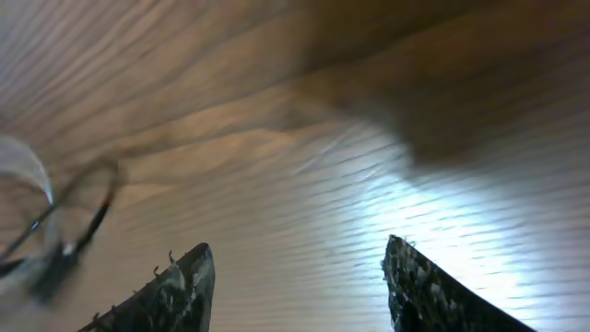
Q1. What's the 3D distance the surface at column 409, row 288 to the surface at column 339, row 182?
(1) 5.3 inches
(2) 1.1 inches
(3) 2.4 inches
A1. 3

Q2. What's the 3D distance the surface at column 118, row 170 to the surface at column 122, row 291?
(1) 1.4 inches
(2) 4.5 inches
(3) 8.0 inches
(4) 2.5 inches
A2. 2

Q3. What's the 3D distance the surface at column 253, row 212 to the surface at column 257, row 302?
(1) 3.6 inches
(2) 2.4 inches
A3. 2

Q4. What depth would a depth sensor at the camera report for the surface at column 257, row 302?
(1) 7.0 inches
(2) 3.6 inches
A4. 1

Q5. Need the closer of the surface at column 409, row 288 and the surface at column 339, row 182 to the camera.
(1) the surface at column 409, row 288
(2) the surface at column 339, row 182
A5. 1

Q6. Which is the more distant of the surface at column 253, row 212 and the surface at column 122, row 291?
(1) the surface at column 253, row 212
(2) the surface at column 122, row 291
A6. 2

Q7. Give the depth of the surface at column 487, row 108 relative to the camera.
(1) 2.6 inches
(2) 3.9 inches
A7. 2

Q8. camera to the surface at column 118, row 170 distance pls
(1) 3.8 inches
(2) 1.9 inches
(3) 7.5 inches
A8. 3

